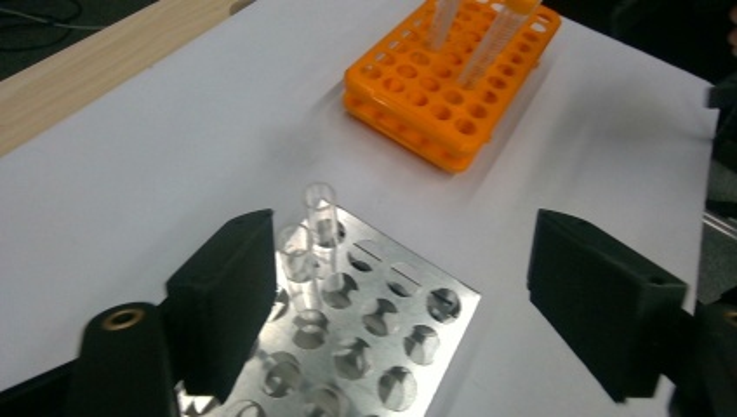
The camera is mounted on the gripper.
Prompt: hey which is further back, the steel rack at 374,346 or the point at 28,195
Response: the point at 28,195

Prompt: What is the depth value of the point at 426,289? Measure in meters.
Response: about 0.193 meters

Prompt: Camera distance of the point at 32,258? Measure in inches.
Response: about 9.5 inches

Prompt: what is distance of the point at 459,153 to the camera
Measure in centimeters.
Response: about 28.8 centimeters

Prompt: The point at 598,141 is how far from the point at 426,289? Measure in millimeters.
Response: about 296 millimeters

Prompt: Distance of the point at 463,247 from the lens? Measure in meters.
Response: about 0.294 meters

